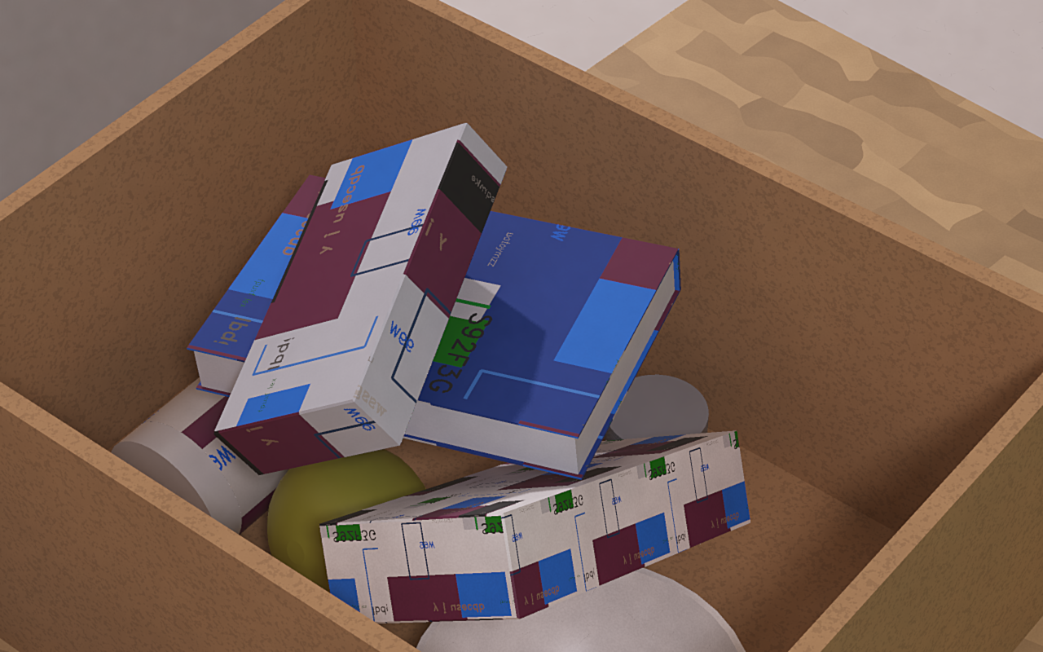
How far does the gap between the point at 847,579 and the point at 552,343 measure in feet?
0.64

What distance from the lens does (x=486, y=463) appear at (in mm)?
1179

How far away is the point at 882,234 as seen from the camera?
1042mm

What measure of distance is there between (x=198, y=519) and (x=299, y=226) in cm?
20.3

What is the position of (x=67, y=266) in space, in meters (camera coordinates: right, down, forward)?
(-0.196, -0.026, 1.100)

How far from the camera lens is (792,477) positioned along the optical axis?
1171mm

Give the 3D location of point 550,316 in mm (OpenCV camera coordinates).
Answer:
(12, -4, 1043)

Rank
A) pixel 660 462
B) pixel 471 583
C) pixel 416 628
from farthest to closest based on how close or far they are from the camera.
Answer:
pixel 416 628 > pixel 660 462 > pixel 471 583

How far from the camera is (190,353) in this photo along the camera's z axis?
120.6cm

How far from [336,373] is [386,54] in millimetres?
258

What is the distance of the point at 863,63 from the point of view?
139.3cm

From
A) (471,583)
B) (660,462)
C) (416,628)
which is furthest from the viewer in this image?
(416,628)

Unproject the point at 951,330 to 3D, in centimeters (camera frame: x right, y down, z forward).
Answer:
(17.7, 0.2, 104.8)

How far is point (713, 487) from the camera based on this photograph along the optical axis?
1.07 m

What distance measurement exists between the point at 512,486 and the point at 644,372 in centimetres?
19.6

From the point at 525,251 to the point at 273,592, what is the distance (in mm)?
223

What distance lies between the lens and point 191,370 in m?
1.21

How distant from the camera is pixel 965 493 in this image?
942 millimetres

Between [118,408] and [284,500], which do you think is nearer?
[284,500]

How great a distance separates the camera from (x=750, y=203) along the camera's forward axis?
1.08 meters

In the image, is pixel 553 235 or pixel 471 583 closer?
pixel 471 583

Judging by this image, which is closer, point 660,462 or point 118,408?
point 660,462

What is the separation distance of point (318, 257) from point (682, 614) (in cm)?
21.3
